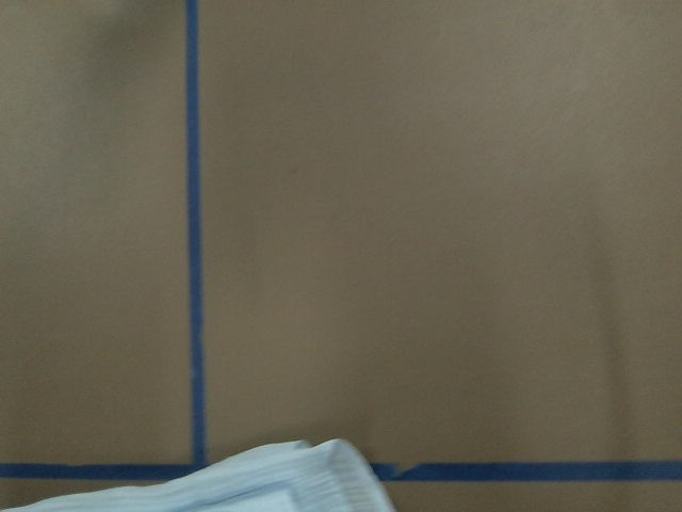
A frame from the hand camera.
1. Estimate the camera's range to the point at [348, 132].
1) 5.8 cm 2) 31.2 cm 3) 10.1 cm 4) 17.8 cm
2)
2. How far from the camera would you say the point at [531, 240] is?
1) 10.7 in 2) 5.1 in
1)
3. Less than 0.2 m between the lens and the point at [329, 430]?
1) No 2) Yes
1)
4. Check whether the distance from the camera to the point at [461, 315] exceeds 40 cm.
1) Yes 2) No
2)
